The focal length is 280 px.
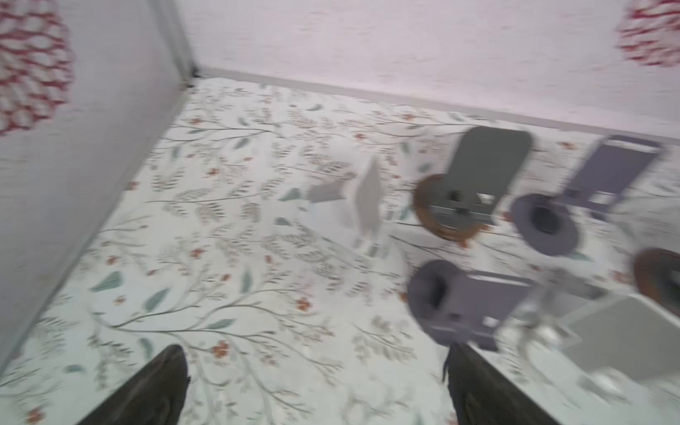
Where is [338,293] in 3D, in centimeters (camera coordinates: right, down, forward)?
(-0.4, 8.3, 30.7)

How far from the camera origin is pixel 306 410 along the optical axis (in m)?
0.254

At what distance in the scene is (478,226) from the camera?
1.164ft

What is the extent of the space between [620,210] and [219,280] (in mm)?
516

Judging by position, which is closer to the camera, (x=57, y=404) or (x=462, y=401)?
(x=462, y=401)

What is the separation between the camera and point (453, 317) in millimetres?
259

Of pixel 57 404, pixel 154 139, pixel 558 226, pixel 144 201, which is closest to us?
pixel 57 404

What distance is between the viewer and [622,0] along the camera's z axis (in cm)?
36.9

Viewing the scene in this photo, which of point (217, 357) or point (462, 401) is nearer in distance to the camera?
point (462, 401)

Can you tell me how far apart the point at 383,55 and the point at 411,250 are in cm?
31.1

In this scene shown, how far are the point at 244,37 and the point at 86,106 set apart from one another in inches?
10.22

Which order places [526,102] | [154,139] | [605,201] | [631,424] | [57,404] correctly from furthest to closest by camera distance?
[526,102] → [154,139] → [605,201] → [631,424] → [57,404]

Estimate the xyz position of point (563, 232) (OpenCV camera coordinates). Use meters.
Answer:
(0.277, 0.023, 0.367)

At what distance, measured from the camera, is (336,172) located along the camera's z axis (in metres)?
0.389

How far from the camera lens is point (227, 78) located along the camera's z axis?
477 millimetres

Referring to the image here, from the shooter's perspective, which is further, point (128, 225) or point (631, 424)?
point (128, 225)

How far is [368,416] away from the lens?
0.843 ft

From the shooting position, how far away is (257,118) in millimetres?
433

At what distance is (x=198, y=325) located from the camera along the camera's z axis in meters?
0.279

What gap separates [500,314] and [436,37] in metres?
0.378

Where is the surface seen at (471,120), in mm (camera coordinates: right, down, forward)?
(212, -140, 461)

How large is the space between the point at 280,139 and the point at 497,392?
393mm

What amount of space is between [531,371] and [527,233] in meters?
0.149
